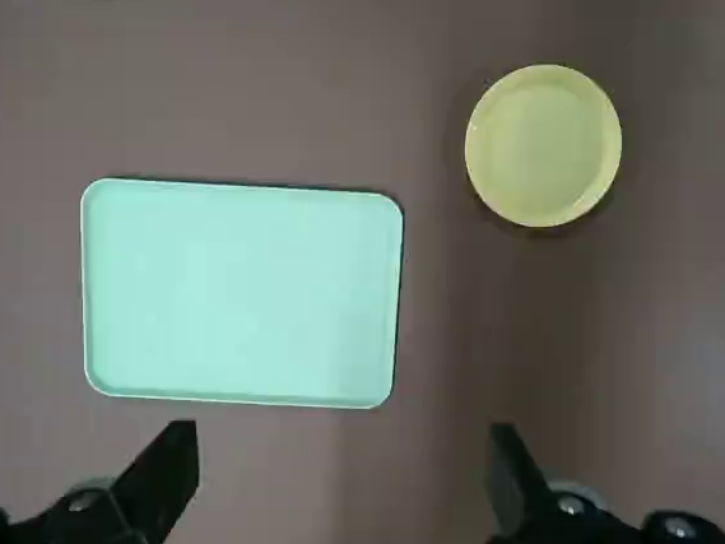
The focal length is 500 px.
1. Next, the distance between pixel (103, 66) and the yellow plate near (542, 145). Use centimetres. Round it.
52 centimetres
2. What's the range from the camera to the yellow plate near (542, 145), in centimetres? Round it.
59 centimetres
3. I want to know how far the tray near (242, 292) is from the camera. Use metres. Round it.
0.61 metres
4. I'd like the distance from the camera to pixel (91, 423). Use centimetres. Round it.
63 centimetres
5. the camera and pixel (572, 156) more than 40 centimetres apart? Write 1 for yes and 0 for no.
1
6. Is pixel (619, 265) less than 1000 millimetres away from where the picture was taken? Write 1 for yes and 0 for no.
1
